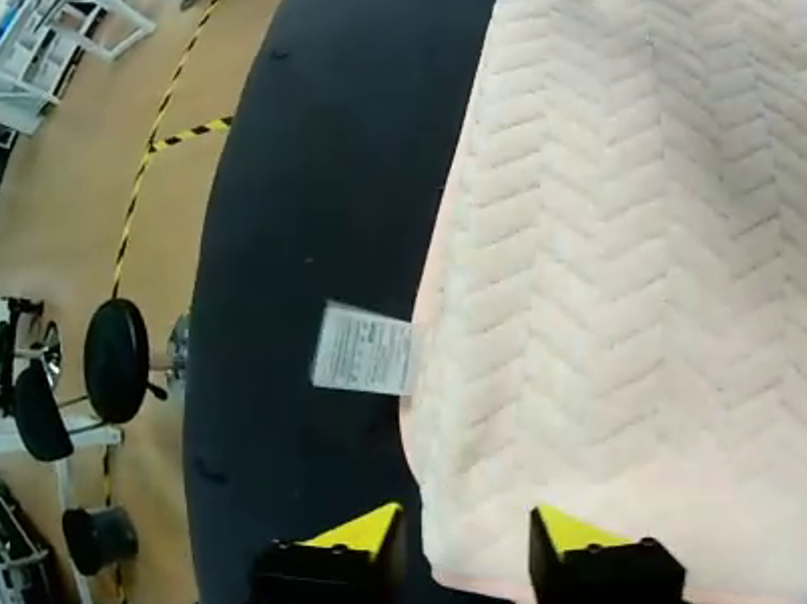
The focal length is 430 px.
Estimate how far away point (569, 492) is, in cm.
15.1
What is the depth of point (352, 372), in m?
0.166
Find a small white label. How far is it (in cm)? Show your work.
Pixel: (366, 348)
Opposite edges: (359, 389), (371, 314)
Apparent span = sqrt((371 - 359)^2 + (389 - 314)^2) = 76 px
Real span ≈ 3.1 cm
Depth = focal length * real span / apparent span = 430 * 3.1 / 76 = 17.5 cm
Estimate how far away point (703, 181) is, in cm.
15.4
